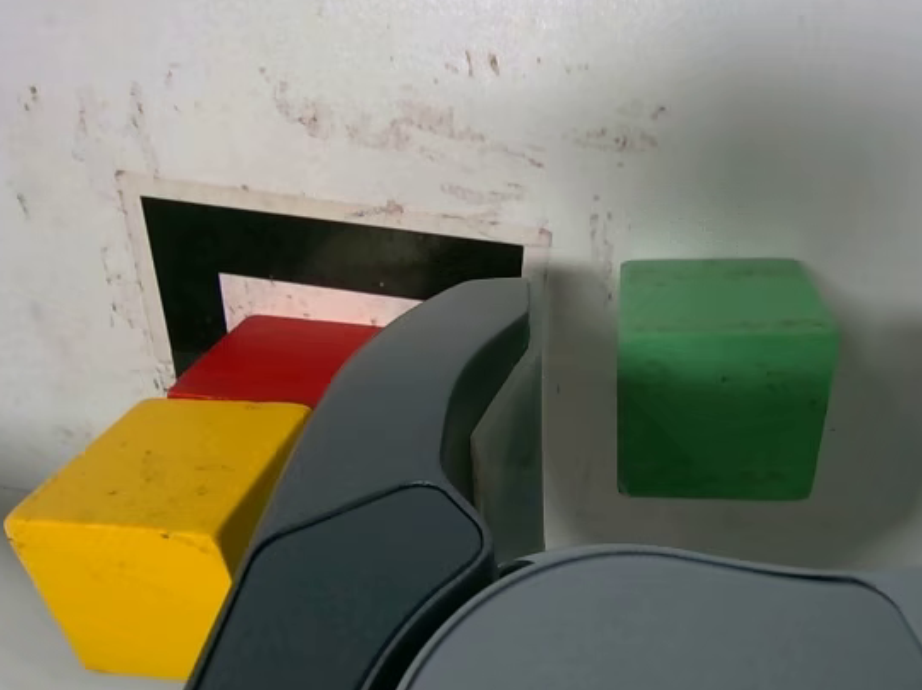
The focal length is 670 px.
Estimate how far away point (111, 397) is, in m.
0.204
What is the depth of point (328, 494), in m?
0.076
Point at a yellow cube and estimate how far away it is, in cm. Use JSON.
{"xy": [145, 523], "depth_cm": 11.3}
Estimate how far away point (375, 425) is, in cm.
8.5
